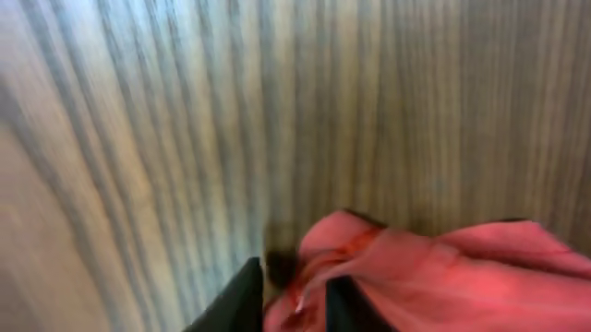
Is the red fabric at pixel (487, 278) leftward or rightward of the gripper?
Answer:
Hmm, right.
